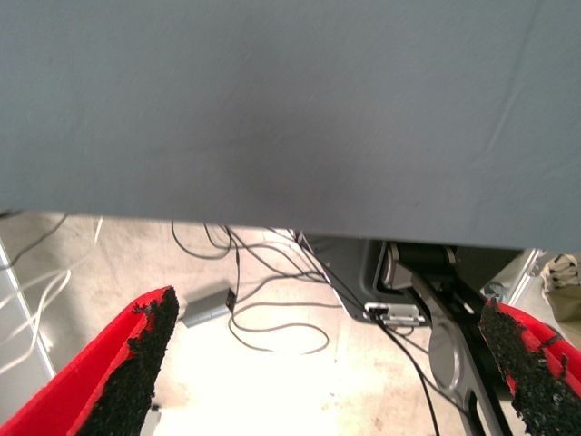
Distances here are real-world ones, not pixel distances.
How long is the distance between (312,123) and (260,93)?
0.038m

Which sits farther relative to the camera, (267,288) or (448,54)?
(267,288)

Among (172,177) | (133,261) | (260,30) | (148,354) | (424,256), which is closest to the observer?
(148,354)

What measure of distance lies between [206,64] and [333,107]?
0.081 m

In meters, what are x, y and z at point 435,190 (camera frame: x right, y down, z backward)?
(0.098, -0.023, -0.249)

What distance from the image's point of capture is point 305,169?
24.2 centimetres

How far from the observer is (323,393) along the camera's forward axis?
1850mm

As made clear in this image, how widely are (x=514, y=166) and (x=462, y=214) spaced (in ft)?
0.152

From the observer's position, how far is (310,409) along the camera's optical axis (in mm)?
1918

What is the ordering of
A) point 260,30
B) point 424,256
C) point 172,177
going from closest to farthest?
point 260,30 → point 172,177 → point 424,256

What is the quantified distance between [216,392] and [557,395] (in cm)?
204.3

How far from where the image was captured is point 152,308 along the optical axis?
8.2 centimetres

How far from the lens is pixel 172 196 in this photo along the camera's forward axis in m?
0.252

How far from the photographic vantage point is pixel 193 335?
1643mm

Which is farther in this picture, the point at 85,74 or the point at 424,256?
the point at 424,256

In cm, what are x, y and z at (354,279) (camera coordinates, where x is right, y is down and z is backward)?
(16.8, 16.3, -102.7)

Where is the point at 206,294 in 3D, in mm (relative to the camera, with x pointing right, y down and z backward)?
(-394, 315, -1554)

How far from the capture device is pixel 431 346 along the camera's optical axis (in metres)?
0.641

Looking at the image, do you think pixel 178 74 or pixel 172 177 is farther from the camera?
pixel 172 177

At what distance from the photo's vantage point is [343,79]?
0.697 feet

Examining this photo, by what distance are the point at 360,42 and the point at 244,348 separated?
65.49 inches

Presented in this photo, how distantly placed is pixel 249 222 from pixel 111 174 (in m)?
0.100

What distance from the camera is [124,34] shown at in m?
0.201
